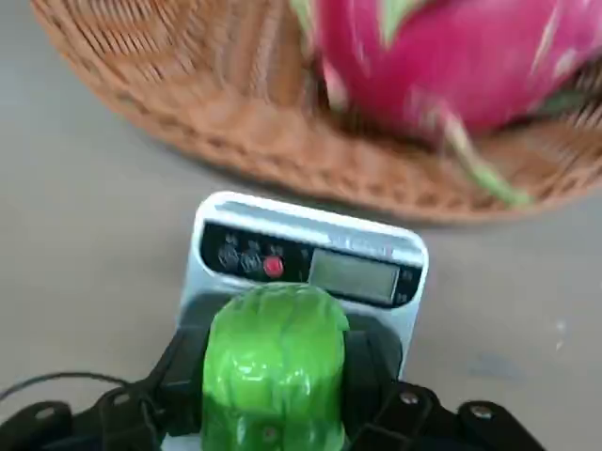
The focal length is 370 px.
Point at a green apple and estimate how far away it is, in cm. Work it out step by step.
Position in the image: (274, 361)
Opposite edges: (204, 365), (344, 368)
Span in pixels = sqrt((344 - 204)^2 + (368 - 365)^2) = 140 px
Real span ≈ 4.3 cm
Distance from the camera = focal length * real span / span in pixels = 370 * 4.3 / 140 = 11.4 cm
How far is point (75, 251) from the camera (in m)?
0.246
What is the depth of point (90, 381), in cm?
25.3
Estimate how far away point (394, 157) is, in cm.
20.5
